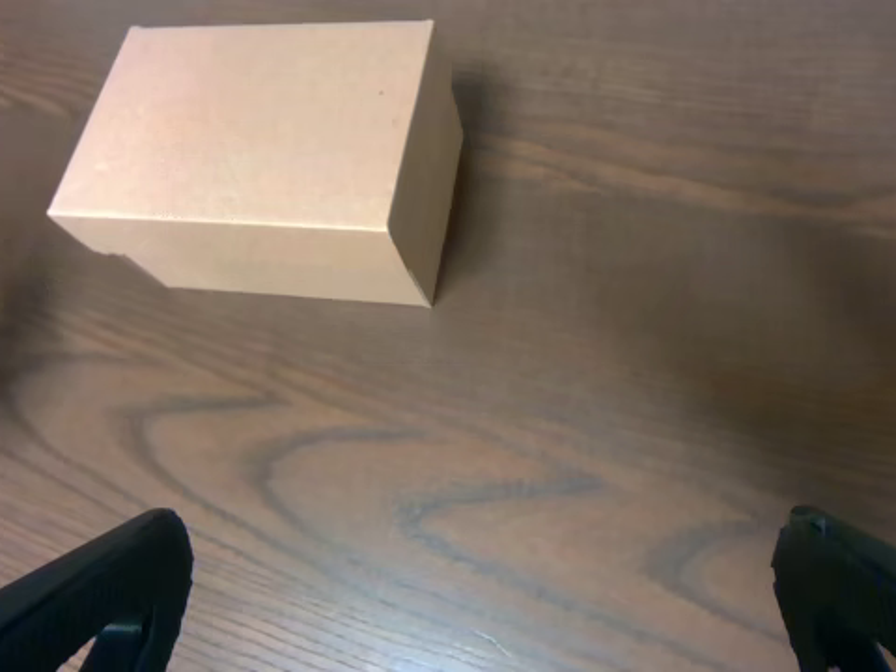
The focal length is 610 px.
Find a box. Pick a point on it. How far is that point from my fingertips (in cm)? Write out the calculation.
Where the fingertips would meet: at (474, 555), depth: about 9.5 cm
Box: at (260, 178), depth: about 30.5 cm
Ahead = object depth - fingertip depth = 30.5 - 9.5 = 21.0 cm
Right of the fingertips: about -10.9 cm
Down from the fingertips: about -11.3 cm
Distance = sqrt(ahead^2 + right^2 + down^2) = sqrt(21.0^2 + (-10.9)^2 + (-11.3)^2) = 26.2 cm
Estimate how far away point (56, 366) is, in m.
0.410
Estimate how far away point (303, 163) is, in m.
0.305
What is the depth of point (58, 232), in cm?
45.1
